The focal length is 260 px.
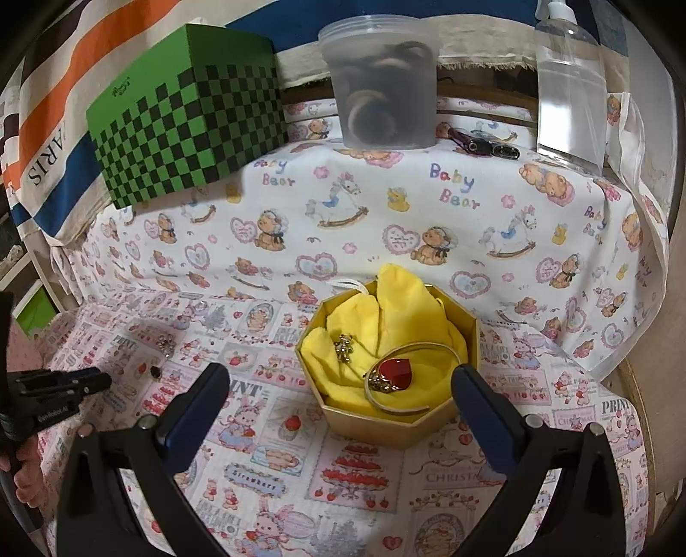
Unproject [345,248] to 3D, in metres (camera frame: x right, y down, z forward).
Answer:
(0.004, -0.032, 0.208)

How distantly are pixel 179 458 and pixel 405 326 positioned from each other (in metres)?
0.170

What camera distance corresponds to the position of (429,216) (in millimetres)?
171

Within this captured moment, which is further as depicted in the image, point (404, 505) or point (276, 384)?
point (276, 384)

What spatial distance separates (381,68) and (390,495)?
26.9cm

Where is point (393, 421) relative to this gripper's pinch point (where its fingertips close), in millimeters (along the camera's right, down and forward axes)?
(25, 31, -10)

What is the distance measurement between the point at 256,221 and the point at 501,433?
0.213 meters

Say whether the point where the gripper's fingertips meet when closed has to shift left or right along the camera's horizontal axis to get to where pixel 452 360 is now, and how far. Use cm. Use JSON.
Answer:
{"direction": "right", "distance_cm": 7.4}

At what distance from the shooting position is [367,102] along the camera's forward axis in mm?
150

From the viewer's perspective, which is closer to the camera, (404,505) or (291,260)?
(404,505)

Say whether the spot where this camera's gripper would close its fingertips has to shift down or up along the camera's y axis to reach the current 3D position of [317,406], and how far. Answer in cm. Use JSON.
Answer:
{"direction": "down", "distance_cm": 4.7}

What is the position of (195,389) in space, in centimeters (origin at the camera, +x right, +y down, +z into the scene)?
(-5.2, 3.6, 7.8)

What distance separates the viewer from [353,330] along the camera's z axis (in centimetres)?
20.2

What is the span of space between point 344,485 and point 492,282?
18.5 cm

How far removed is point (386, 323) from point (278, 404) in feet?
0.338

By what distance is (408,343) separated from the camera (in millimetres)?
184

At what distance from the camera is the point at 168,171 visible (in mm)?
164

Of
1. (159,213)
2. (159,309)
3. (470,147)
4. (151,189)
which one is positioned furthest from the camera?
(159,309)

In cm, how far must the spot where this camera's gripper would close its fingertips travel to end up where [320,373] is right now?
3.3

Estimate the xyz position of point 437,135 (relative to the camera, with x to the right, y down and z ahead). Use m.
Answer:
(0.093, -0.151, 0.213)

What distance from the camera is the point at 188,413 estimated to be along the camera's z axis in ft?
0.220

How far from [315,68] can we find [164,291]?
1.103 feet

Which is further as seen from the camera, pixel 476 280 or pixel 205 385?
pixel 476 280

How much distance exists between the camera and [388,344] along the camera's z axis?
0.635 feet

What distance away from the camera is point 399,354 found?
0.183 meters

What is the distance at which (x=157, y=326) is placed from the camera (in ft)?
0.824

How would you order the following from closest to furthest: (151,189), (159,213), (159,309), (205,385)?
1. (205,385)
2. (151,189)
3. (159,213)
4. (159,309)
